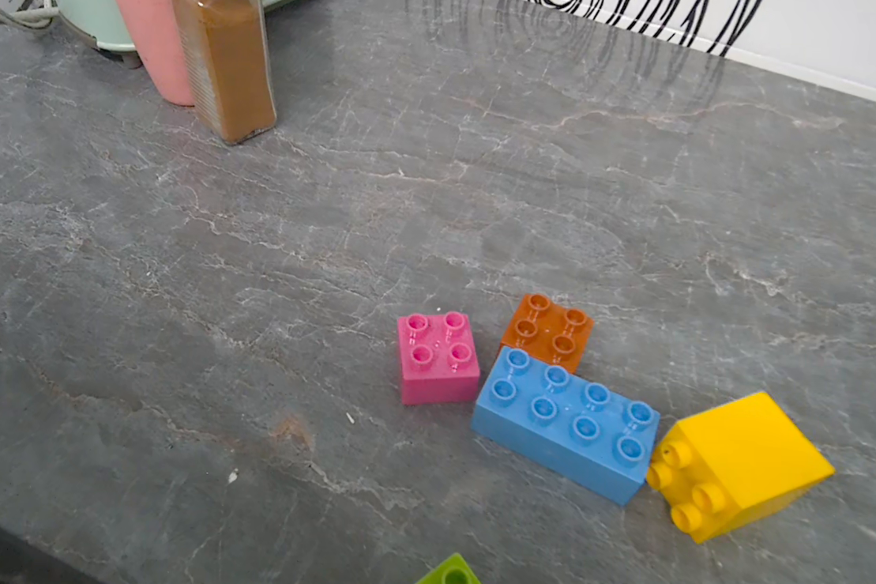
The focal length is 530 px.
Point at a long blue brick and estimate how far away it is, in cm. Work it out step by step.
Position in the image: (567, 422)
Opposite edges: (546, 468), (590, 383)
Size in pixels = √((590 − 546)² + (468 − 383)²) = 96 px
True size ≈ 3.5 cm
Depth = focal length × true size ÷ size in pixels = 530 × 3.5 ÷ 96 = 19.3 cm
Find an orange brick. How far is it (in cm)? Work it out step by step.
Position in the image: (547, 329)
Opposite edges: (512, 316), (586, 345)
Size in pixels = √((586 − 512)² + (345 − 316)²) = 79 px
True size ≈ 3.3 cm
Depth = focal length × true size ÷ size in pixels = 530 × 3.3 ÷ 79 = 22.1 cm
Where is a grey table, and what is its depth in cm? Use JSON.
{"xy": [193, 272], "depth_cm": 28.1}
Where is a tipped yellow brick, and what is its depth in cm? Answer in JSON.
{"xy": [738, 463], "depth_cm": 17.8}
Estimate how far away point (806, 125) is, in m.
0.35
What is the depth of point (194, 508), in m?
0.20
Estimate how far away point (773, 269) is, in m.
0.28
